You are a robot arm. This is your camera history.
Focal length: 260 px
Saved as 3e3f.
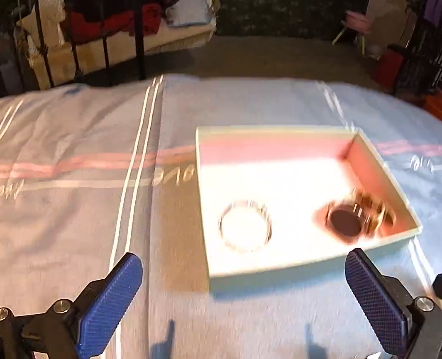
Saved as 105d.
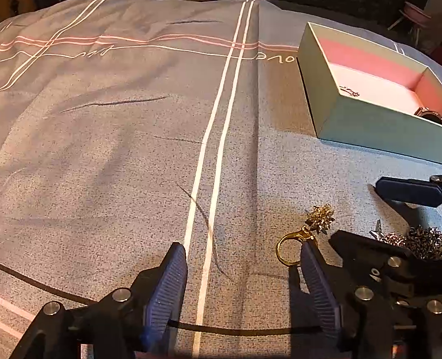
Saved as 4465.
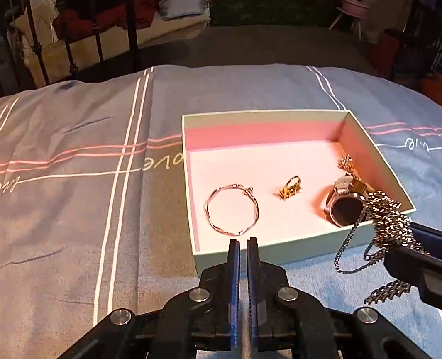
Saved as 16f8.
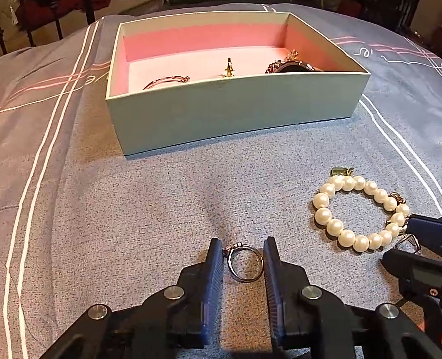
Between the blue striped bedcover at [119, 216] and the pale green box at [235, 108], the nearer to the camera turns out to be the blue striped bedcover.
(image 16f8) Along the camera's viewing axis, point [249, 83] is 15.6 centimetres out.
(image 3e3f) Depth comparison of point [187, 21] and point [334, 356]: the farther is point [187, 21].
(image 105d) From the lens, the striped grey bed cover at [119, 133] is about 20.0 centimetres away.
